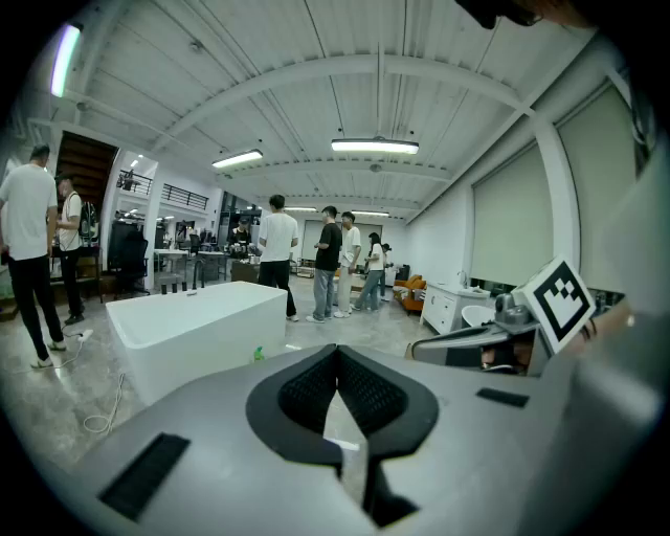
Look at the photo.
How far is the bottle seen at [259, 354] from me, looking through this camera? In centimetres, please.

Depth: 112.5 centimetres.

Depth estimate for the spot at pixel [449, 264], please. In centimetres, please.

That's 262.6 centimetres.

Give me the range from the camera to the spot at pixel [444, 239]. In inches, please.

Roughly 115.6 inches.

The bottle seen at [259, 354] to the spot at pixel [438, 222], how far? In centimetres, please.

~415.9 centimetres

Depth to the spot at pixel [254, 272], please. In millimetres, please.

Roughly 2396 millimetres.

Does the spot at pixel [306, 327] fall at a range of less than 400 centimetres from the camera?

Yes

